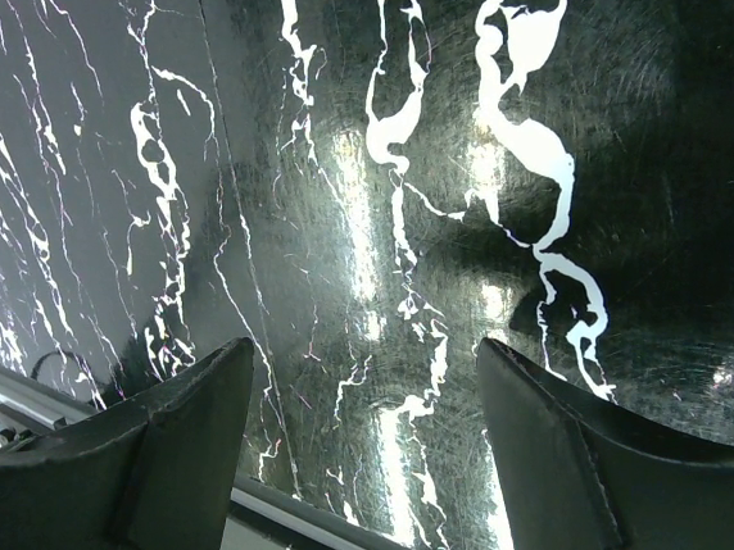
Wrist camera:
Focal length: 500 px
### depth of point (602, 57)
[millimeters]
The camera sees point (602, 57) at a depth of 119 mm.

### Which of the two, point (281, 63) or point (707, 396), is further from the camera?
In terms of distance to the camera, between point (281, 63) and point (707, 396) the larger belongs to point (281, 63).

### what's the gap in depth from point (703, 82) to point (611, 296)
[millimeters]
The depth gap between point (703, 82) and the farther point (611, 296) is 26 mm.

